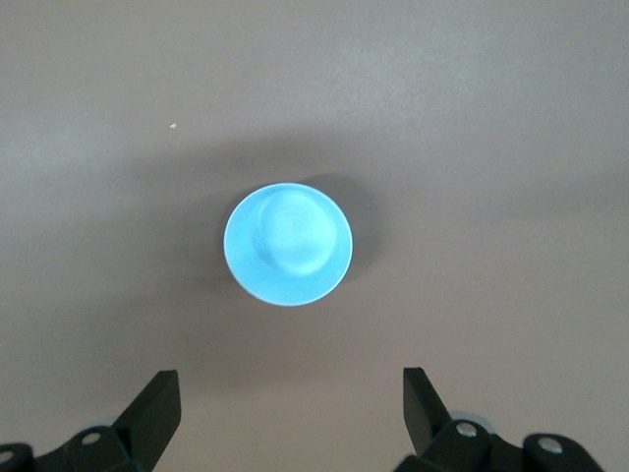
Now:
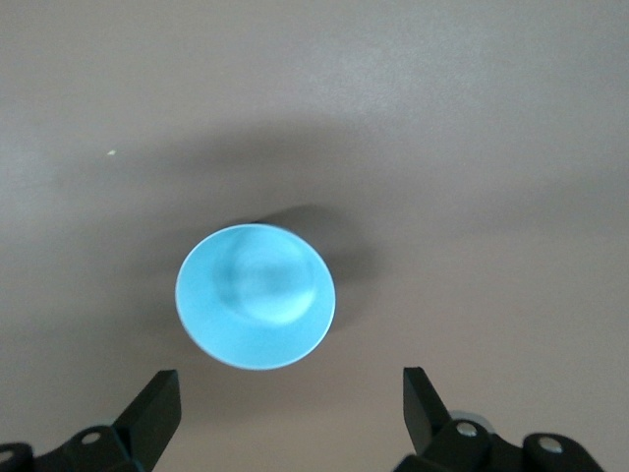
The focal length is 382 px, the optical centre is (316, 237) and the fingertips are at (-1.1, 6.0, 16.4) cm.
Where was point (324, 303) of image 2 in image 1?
[341, 257]
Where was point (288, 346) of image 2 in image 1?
[307, 290]
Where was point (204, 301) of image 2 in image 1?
[243, 250]
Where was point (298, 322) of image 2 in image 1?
[317, 272]
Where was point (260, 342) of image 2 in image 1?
[285, 287]
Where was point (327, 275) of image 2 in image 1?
[347, 230]
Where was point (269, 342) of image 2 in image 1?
[292, 287]
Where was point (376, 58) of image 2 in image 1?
[390, 55]
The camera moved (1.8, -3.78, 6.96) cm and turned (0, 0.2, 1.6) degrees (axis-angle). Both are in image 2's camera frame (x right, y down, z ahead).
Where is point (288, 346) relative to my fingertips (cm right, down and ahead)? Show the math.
In image 1: (307, 290)
Lens distortion: small
Without the rotation = (307, 290) rotated by (0, -0.2, -1.6) degrees = (307, 290)
Parallax in y = 290 - 346 = -56 px
Pixels from centre = 290 - 237 = 53 px
Depth = (focal length * move down - pixels from centre * move ahead) / parallax = (382 * (-3.78) - 53 * 6.96) / (-56) = (-1443.96 - 368.88) / (-56) = -1812.84 / (-56) = 32.4 cm
Right of the camera = (x - centre x) * depth / focal length = (288 - 316) * 32.4 / 382 = -2.4 cm
Down from the camera = (y - centre y) * depth / focal length = (346 - 237) * 32.4 / 382 = 9.2 cm
From the fingertips = (right, down, depth) - fingertips = (-2.4, 9.2, 32.4) - (-1.1, 6.0, 16.4) = (-1.3, 3.2, 16.0) cm
Would the fingertips close on that exact spot? no
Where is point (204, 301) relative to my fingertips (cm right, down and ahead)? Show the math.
In image 1: (243, 250)
Lens distortion: small
Without the rotation = (243, 250) rotated by (0, -0.2, -1.6) degrees = (242, 252)
Parallax in y = 252 - 301 = -49 px
Pixels from centre = 252 - 237 = 15 px
Depth = (focal length * move down - pixels from centre * move ahead) / parallax = (382 * (-3.78) - 15 * 6.96) / (-49) = (-1443.96 - 104.4) / (-49) = -1548.36 / (-49) = 31.6 cm
Right of the camera = (x - centre x) * depth / focal length = (204 - 316) * 31.6 / 382 = -9.3 cm
Down from the camera = (y - centre y) * depth / focal length = (301 - 237) * 31.6 / 382 = 5.3 cm
From the fingertips = (right, down, depth) - fingertips = (-9.3, 5.3, 31.6) - (-1.1, 6.0, 16.4) = (-8.2, -0.7, 15.2) cm
Would the fingertips close on that exact spot? no
